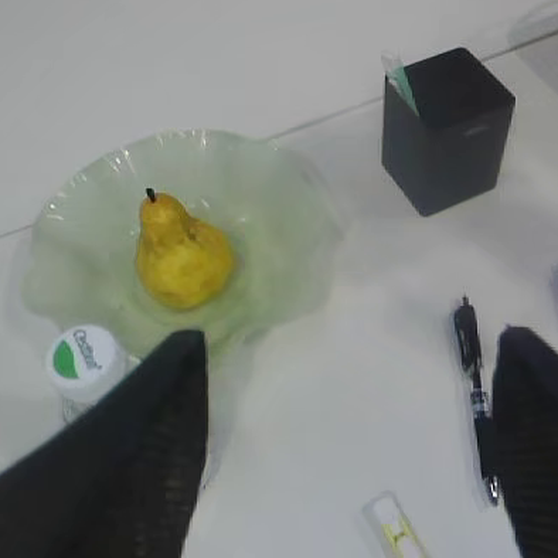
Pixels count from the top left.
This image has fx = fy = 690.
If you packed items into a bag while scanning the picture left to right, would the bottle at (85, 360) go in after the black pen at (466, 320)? No.
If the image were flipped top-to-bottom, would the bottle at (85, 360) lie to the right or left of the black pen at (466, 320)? Left.
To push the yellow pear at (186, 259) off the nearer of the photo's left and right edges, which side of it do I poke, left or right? Right.
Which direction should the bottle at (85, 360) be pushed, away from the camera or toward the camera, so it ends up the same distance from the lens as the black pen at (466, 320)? Away from the camera.
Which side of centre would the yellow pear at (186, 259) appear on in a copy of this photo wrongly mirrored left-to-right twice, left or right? Left.
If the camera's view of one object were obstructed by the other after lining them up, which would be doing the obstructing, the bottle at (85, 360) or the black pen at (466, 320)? The bottle.
